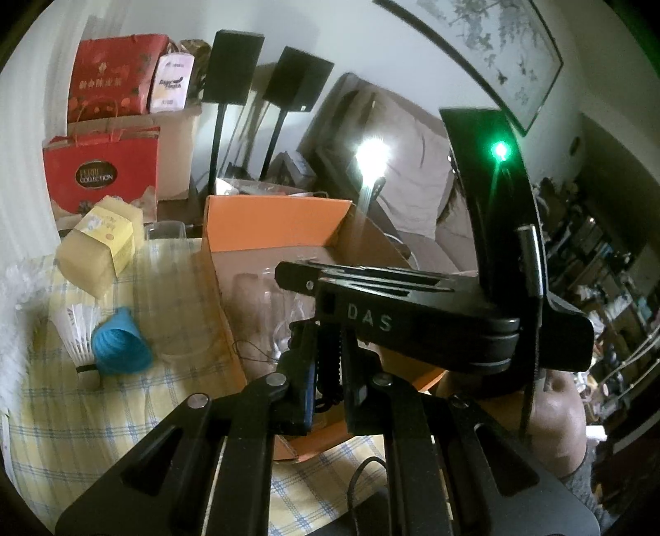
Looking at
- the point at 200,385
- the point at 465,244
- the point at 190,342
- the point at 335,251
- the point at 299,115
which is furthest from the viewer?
the point at 465,244

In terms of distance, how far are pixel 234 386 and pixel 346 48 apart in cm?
118.6

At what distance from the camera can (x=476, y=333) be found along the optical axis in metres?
0.067

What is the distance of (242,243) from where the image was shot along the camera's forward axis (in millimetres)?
365

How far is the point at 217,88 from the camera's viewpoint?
0.532 metres

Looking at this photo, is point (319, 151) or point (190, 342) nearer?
point (190, 342)

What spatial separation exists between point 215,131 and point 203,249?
61.9 cm

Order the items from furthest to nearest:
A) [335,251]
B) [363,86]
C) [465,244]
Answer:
[465,244] > [363,86] > [335,251]

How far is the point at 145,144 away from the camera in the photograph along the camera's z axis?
401 mm

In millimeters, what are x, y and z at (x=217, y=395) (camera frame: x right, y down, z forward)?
(-114, 134, 222)

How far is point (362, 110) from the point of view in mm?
865

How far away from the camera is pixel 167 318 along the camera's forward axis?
0.254 meters

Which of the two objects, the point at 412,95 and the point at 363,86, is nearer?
the point at 363,86

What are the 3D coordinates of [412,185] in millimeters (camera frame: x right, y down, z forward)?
(358, -342, 999)

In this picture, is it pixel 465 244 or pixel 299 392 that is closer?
pixel 299 392

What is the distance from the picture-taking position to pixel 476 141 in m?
0.075

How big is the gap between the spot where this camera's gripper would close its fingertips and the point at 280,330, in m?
0.192

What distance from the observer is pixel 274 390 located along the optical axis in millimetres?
74

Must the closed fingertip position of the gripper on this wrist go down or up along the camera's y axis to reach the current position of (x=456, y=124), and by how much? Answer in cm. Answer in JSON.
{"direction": "up", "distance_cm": 9.0}

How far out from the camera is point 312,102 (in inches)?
31.26

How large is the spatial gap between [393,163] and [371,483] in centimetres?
98.2

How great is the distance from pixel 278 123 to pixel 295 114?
0.168 metres

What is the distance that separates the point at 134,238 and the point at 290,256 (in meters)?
0.244

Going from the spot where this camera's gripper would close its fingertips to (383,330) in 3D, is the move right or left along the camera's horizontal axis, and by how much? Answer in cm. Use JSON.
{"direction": "right", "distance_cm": 1.9}

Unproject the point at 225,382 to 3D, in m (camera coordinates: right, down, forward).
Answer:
(-0.109, 0.124, 0.237)

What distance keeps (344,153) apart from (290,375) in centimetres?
99.4

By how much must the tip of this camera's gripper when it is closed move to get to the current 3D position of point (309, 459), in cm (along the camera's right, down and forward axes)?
(-1.8, 16.5, 7.7)
